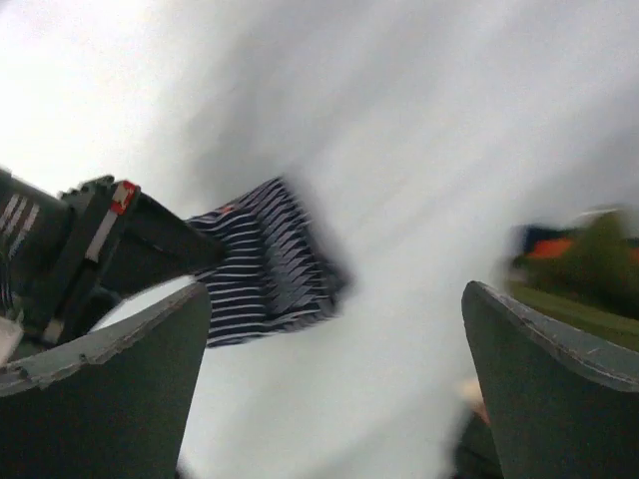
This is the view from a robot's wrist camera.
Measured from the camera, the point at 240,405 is 0.33 m away.
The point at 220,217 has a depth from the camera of 0.34 m.
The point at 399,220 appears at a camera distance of 0.31 m.
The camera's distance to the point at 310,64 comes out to 0.33 m.
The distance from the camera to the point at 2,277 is 0.22 m.
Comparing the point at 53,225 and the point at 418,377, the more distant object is the point at 418,377.
